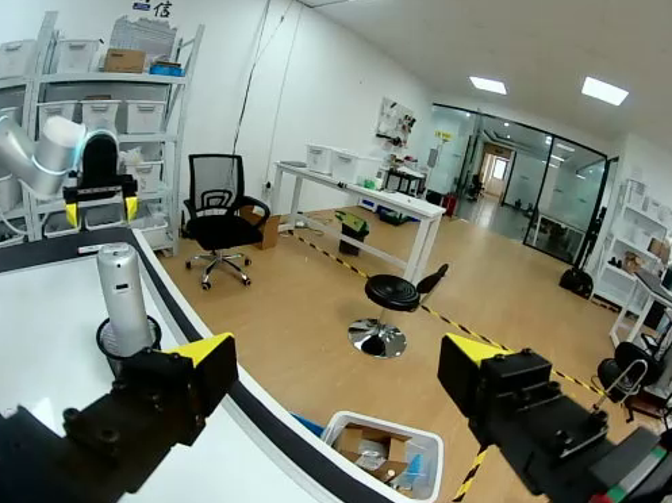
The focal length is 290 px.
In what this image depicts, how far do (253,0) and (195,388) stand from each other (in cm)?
331.6

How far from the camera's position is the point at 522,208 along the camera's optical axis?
5128mm

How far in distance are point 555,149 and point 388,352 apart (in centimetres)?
580.6

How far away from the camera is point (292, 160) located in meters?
3.311

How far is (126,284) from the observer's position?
242mm

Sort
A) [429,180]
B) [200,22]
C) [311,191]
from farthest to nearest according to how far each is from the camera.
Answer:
[429,180] > [311,191] > [200,22]

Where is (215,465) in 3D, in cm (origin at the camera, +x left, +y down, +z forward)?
(13.2, 24.3, 23.0)

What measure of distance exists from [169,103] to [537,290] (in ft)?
14.265

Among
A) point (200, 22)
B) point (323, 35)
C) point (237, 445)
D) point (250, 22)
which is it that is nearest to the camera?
point (237, 445)

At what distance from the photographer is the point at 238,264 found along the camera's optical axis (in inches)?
88.69

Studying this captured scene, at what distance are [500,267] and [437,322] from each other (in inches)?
81.36

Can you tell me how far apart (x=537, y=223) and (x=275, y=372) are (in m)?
5.837

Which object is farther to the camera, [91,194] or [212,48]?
[212,48]

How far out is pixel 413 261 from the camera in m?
2.069

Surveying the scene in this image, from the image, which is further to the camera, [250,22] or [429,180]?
[429,180]

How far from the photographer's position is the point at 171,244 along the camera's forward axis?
2.031 meters

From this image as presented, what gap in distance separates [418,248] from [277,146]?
2.031 meters

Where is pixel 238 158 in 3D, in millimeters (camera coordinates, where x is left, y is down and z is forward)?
(728, -686, 1960)

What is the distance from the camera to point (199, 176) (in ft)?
5.801

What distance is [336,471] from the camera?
0.876ft

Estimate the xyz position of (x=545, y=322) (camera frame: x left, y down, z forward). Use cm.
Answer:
(-206.2, 73.1, 219.1)

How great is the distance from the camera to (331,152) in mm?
2271
